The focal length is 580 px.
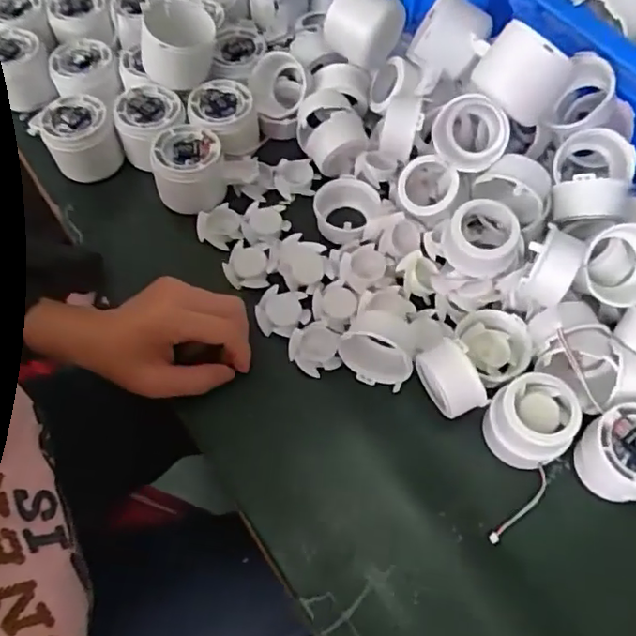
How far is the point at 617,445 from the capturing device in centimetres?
35.9

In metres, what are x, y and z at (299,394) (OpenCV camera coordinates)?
(-0.013, 0.055, 0.421)

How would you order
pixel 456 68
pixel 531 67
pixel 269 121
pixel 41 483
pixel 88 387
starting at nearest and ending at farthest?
pixel 41 483 → pixel 531 67 → pixel 456 68 → pixel 269 121 → pixel 88 387

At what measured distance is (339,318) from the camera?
43.7 centimetres

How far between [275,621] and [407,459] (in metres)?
0.252

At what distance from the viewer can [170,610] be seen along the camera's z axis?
1.739ft

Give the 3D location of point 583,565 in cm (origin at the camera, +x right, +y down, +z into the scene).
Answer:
(17.0, 15.8, 37.2)

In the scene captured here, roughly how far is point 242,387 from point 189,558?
8.92 inches

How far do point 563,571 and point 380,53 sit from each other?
41.6 centimetres

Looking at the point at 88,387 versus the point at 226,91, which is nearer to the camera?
the point at 226,91

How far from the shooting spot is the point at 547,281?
1.251 ft

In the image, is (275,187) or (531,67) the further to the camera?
(275,187)

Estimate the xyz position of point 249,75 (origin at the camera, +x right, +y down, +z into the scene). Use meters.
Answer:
(-0.060, -0.212, 0.508)

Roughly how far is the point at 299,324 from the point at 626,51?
297 mm

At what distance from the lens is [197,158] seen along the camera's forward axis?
459 mm

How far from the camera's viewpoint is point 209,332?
394mm

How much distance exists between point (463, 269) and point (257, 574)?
0.344m

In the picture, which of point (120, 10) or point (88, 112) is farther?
point (120, 10)

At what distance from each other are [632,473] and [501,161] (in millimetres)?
230

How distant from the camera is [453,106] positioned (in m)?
0.427

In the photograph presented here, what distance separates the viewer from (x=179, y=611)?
531mm

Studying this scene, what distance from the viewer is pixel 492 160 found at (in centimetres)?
43.6

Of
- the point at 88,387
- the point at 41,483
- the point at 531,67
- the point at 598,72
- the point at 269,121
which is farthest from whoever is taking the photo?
the point at 88,387
